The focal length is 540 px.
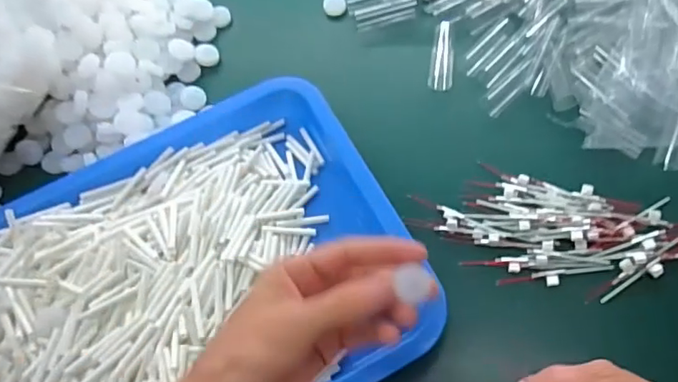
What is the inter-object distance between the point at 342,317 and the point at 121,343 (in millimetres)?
180

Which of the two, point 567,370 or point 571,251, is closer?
point 567,370

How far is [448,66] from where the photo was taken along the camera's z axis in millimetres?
473

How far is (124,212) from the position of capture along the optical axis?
45.6 centimetres

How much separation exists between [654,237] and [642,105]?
0.102m

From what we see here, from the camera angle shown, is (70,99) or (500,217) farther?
(70,99)

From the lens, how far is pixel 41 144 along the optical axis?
507 millimetres

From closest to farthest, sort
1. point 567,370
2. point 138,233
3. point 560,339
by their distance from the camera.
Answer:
point 567,370 → point 560,339 → point 138,233

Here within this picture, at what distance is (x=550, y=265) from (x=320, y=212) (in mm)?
182

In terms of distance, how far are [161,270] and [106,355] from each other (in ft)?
0.214

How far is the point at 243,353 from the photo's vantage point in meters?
0.271

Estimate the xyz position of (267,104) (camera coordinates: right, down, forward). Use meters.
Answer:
(-0.057, -0.072, 0.474)

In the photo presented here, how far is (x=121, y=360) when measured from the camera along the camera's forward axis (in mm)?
376

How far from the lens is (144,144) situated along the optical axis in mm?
468

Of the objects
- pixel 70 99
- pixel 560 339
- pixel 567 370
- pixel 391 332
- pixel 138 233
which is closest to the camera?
pixel 567 370

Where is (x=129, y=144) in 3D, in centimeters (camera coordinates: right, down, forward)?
(-16.3, -3.6, 46.5)

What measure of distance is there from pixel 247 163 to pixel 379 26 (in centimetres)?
18.5

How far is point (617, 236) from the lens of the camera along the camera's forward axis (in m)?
0.371

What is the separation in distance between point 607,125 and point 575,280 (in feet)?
0.403

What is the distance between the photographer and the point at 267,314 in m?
0.277

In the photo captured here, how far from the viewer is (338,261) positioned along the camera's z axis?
0.304 meters

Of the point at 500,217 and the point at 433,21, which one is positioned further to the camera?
the point at 433,21

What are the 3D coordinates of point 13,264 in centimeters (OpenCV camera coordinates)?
(-22.8, 5.4, 42.4)
